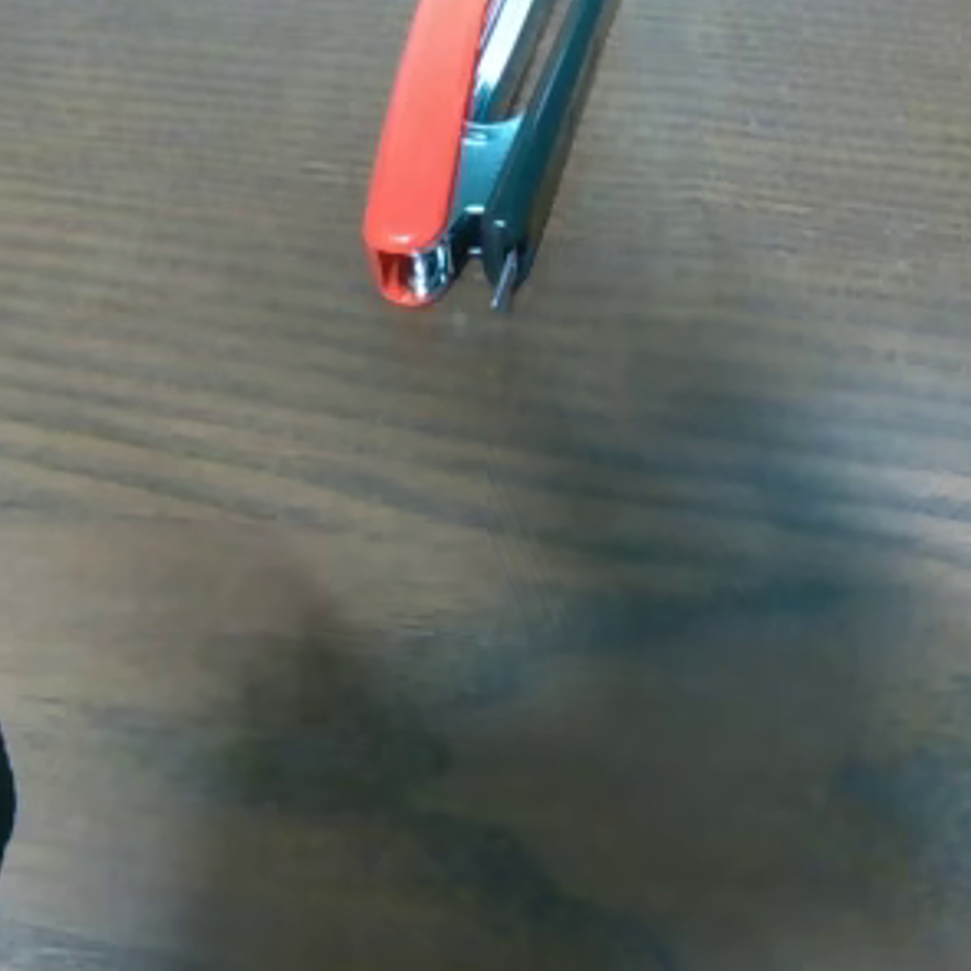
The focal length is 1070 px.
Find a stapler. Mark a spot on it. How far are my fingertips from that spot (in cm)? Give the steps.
Where the fingertips would meet: at (486, 759), depth ≈ 9.5 cm
Stapler: at (469, 153), depth ≈ 20.4 cm
Forward = object depth − fingertip depth = 20.4 − 9.5 = 10.9 cm
Right of the fingertips ≈ -0.4 cm
Down from the fingertips ≈ -7.7 cm
Distance = √(forward² + right² + down²) = √(10.9² + (-0.4)² + (-7.7)²) = 13.4 cm
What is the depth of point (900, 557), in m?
0.181
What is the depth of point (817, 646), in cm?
17.5
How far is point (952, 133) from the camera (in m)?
0.224
